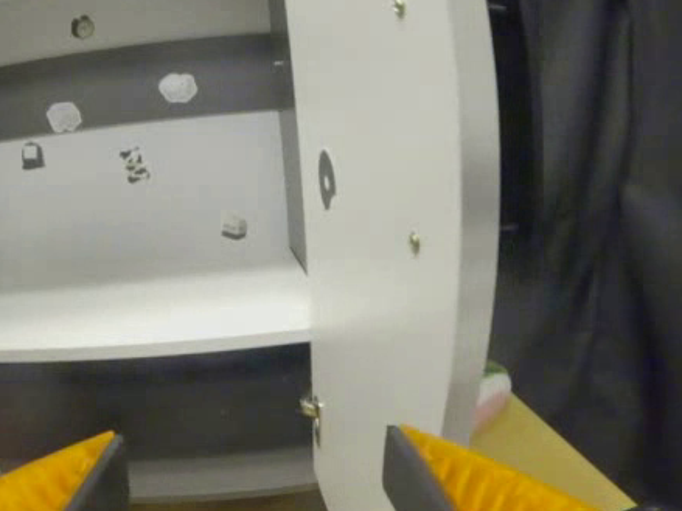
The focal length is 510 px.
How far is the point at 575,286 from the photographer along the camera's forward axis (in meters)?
0.954

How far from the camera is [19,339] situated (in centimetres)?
37.8

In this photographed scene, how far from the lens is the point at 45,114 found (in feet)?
1.749

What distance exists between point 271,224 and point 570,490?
610 millimetres

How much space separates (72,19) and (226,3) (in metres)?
0.208

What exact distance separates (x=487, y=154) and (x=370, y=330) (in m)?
0.142

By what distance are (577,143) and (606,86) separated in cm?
16.6

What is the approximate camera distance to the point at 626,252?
0.934 meters

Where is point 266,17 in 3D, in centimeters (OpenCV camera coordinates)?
(-8.6, -35.5, 58.1)

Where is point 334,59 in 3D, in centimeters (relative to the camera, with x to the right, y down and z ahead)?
(0.0, -11.9, 24.9)

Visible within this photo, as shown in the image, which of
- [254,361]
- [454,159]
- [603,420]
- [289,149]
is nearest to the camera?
[454,159]

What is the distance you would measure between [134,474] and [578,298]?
2.974ft

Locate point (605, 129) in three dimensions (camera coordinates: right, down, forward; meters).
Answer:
(0.534, -0.266, 0.855)

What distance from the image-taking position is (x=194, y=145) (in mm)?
600

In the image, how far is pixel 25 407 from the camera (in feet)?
1.866

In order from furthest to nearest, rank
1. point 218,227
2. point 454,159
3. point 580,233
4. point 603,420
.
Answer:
point 603,420
point 580,233
point 218,227
point 454,159

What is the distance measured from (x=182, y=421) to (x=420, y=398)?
49.3 cm

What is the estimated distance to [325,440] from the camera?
0.417 m

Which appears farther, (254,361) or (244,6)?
(254,361)

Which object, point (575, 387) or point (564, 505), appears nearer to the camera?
point (564, 505)

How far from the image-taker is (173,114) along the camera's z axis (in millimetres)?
582

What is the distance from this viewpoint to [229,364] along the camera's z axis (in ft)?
2.380

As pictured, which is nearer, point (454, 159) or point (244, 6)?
point (454, 159)
